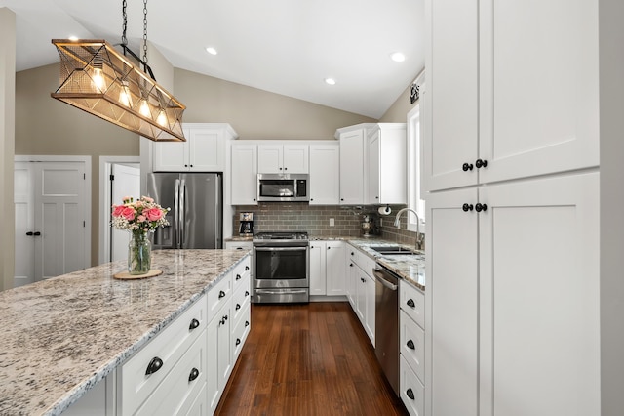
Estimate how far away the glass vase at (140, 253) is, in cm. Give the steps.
Opposite edges: (139, 231), (139, 275)
Actual size ≈ 24.8 cm
Apparent size = 275 - 231 = 44 px
Focal length ≈ 280 px
Distance from the camera = focal length × actual size / apparent size = 280 × 24.8 / 44 = 157.8 cm
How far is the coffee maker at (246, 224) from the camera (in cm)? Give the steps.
Opposite edges: (246, 211), (245, 236)
Actual size ≈ 37.7 cm
Apparent size = √((246 - 245)² + (236 - 211)²) = 25 px
Distance from the camera = focal length × actual size / apparent size = 280 × 37.7 / 25 = 422.2 cm
